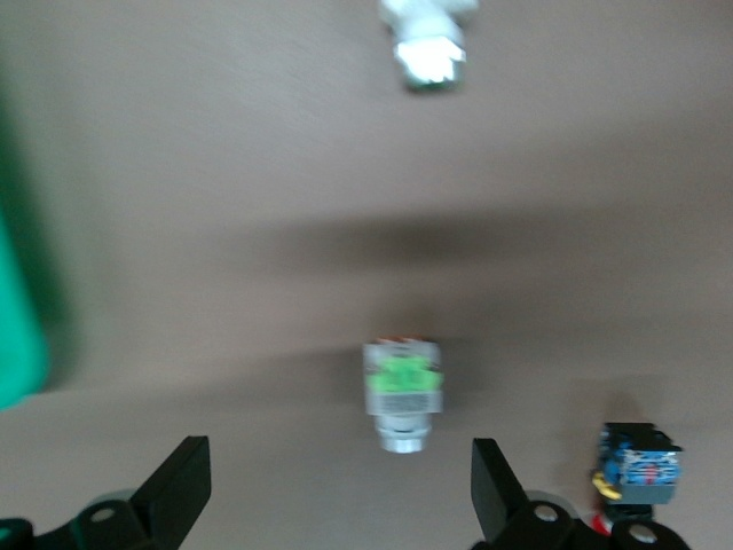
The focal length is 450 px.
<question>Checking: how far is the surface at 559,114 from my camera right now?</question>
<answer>The camera is 23 cm from the surface at 559,114.</answer>
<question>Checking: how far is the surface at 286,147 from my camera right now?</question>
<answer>The camera is 23 cm from the surface at 286,147.</answer>
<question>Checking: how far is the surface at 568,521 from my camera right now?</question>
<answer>The camera is 10 cm from the surface at 568,521.</answer>
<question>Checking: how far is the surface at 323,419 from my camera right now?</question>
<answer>The camera is 28 cm from the surface at 323,419.</answer>
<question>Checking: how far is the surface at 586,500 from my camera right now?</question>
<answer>The camera is 30 cm from the surface at 586,500.</answer>
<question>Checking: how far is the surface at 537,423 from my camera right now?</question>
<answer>The camera is 28 cm from the surface at 537,423.</answer>
